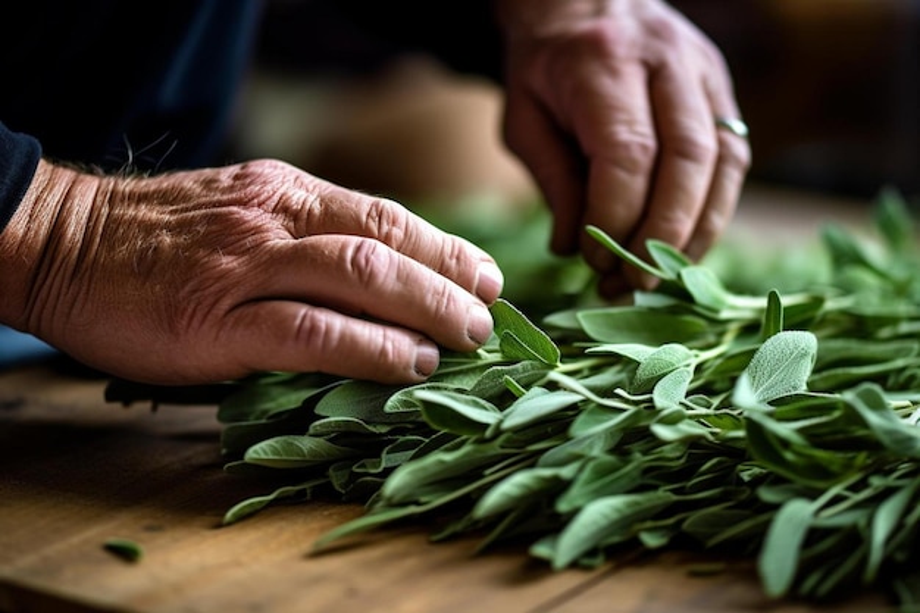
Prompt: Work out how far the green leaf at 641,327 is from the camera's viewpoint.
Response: 72 cm.

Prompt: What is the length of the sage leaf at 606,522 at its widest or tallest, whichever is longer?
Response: 4 cm.

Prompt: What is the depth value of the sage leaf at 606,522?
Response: 59 cm.

